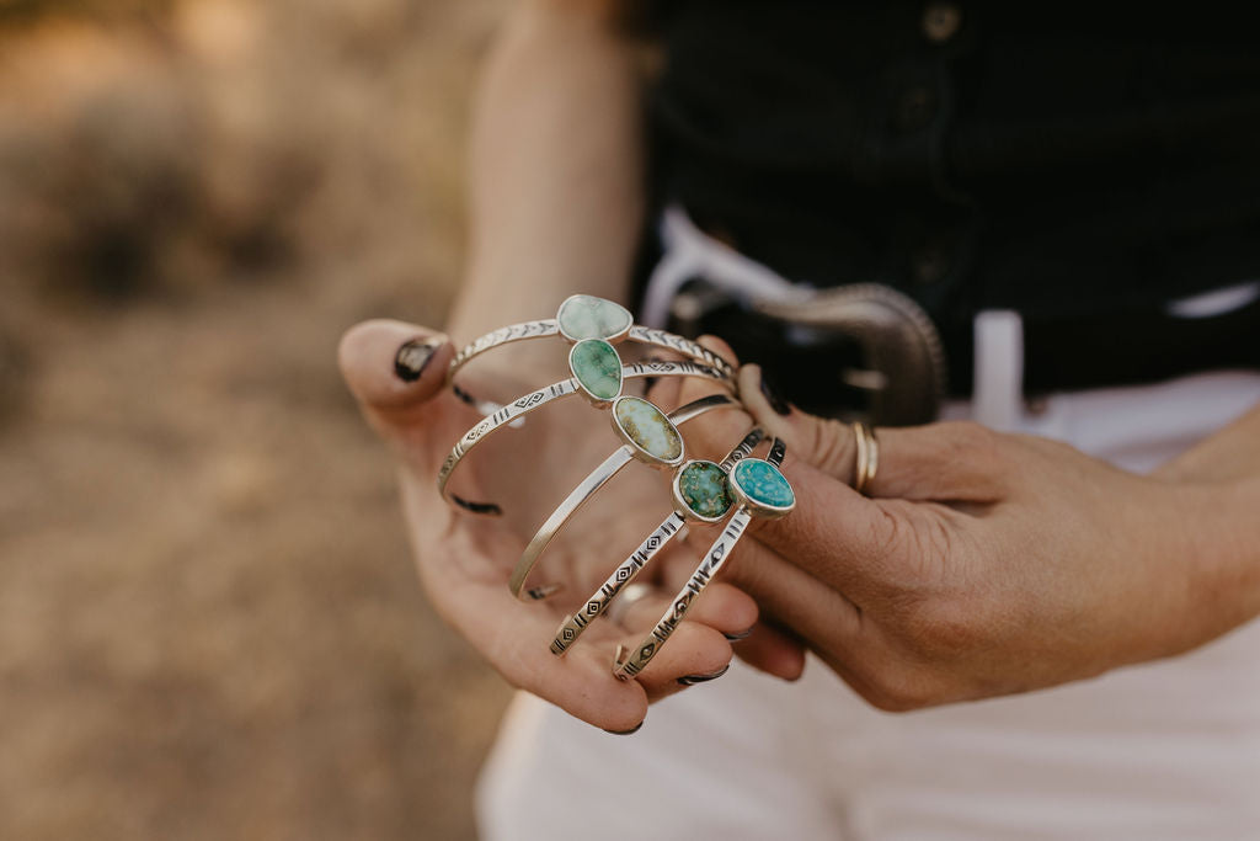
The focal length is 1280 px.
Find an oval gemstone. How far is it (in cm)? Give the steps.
Position in the image: (592, 318)
Opposite edges: (556, 317), (633, 320)
Span in the image = √((633 - 556)² + (320 - 317)²) = 77 px
Actual span ≈ 1.7 cm
Distance from the camera = focal length × actual span / span in the image = 1280 × 1.7 / 77 = 28.3 cm
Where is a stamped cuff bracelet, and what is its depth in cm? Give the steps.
Position in the image: (554, 395)
Opposite edges: (437, 473), (692, 362)
Span in the image = √((692 - 437)² + (473 - 362)²) = 278 px
Actual span ≈ 5.8 cm
Distance from the camera = focal length × actual span / span in the image = 1280 × 5.8 / 278 = 26.7 cm
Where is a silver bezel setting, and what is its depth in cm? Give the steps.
Position in the image: (635, 445)
Opposite edges: (613, 404), (678, 464)
Span in the image = √((678 - 613)² + (464 - 404)²) = 88 px
Actual span ≈ 1.8 cm
Distance from the camera = focal length × actual span / span in the image = 1280 × 1.8 / 88 = 26.2 cm
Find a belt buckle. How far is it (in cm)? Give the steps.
Position in the image: (881, 347)
Opposite edges: (810, 292), (941, 400)
Span in the image = √((941 - 810)² + (400 - 292)²) = 170 px
Actual span ≈ 4.3 cm
Distance from the camera = focal length × actual span / span in the image = 1280 × 4.3 / 170 = 32.4 cm
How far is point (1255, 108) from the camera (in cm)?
29.9
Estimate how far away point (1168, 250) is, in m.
0.310
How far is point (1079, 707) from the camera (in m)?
0.335
